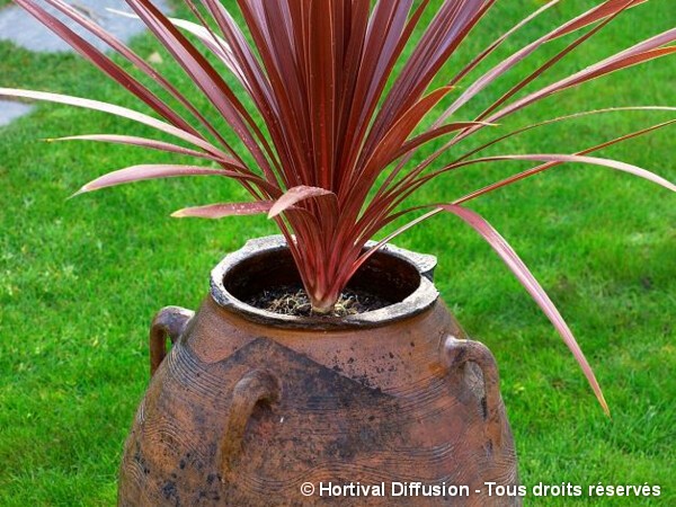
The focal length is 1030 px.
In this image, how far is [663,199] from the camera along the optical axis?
4.09m

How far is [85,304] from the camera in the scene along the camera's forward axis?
11.3 feet

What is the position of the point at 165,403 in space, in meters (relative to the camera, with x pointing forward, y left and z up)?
(1.79, 0.30, -0.26)

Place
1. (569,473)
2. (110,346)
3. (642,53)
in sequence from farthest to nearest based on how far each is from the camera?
(110,346)
(569,473)
(642,53)

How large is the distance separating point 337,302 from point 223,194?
2.19 m

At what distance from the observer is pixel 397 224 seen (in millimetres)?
3855

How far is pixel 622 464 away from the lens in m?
2.75

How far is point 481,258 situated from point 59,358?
1489 millimetres

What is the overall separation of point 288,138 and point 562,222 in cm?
243

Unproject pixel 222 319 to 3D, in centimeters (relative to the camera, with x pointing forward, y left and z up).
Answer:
(176, 20, -11)

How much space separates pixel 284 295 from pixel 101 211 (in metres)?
2.12

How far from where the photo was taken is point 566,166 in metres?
4.36

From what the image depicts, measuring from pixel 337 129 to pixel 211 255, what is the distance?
2053mm

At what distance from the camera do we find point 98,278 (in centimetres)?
357

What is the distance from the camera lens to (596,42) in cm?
546

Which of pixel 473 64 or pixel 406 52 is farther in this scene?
pixel 406 52

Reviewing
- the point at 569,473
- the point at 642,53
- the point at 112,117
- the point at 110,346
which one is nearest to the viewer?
the point at 642,53

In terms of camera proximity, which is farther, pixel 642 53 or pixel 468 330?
pixel 468 330

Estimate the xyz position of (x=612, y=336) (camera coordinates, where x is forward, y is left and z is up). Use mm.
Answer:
(3309, -879, -265)

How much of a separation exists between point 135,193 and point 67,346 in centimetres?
97

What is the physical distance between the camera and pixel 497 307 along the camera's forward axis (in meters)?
3.45

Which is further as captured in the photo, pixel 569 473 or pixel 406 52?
pixel 406 52

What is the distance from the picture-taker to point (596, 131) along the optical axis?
4.63 metres
